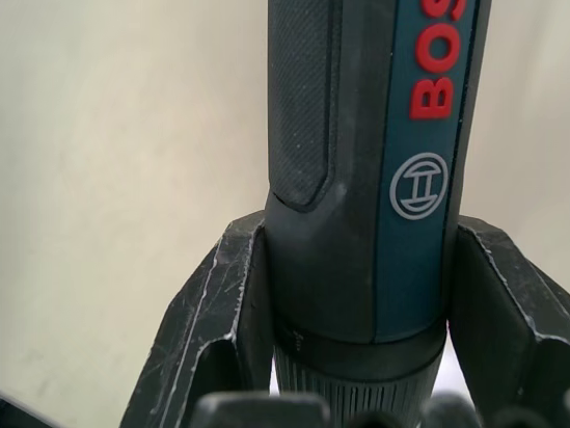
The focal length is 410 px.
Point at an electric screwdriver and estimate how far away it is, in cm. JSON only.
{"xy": [378, 11], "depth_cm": 5.7}
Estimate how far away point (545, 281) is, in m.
0.066
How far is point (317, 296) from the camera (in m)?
0.072
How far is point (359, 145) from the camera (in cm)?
6.1
